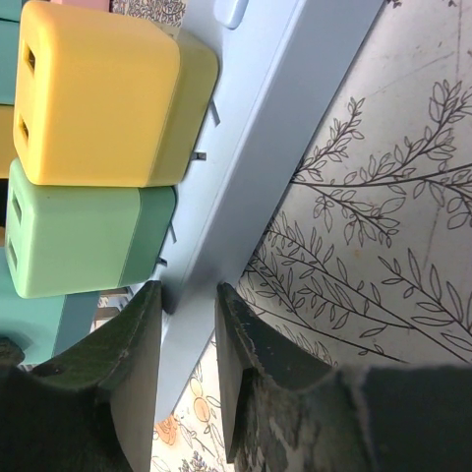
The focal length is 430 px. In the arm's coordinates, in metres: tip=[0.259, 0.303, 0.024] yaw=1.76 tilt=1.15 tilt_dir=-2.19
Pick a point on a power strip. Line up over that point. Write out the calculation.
Power strip: pixel (284, 43)
Spot straight below the gripper: (189, 293)
Error right in the picture ≈ 0.049 m
Error up in the picture ≈ 0.070 m
Picture right, in the arm's axes = (cos(yaw), sin(yaw)) = (cos(1.76), sin(1.76)) = (-0.188, 0.982)
Picture up, in the arm's axes = (-sin(yaw), cos(yaw)) = (-0.982, -0.188)
Move = error right × picture right + error up × picture up = 0.049 × (-0.188, 0.982) + 0.070 × (-0.982, -0.188) = (-0.078, 0.035) m
Goal = tip + move = (0.259, 0.303) + (-0.078, 0.035) = (0.181, 0.338) m
Distance to move = √((-0.078)² + 0.035²) = 0.085 m
Lined up before moving (within 0.02 m)? 0.085 ≥ 0.02, so no
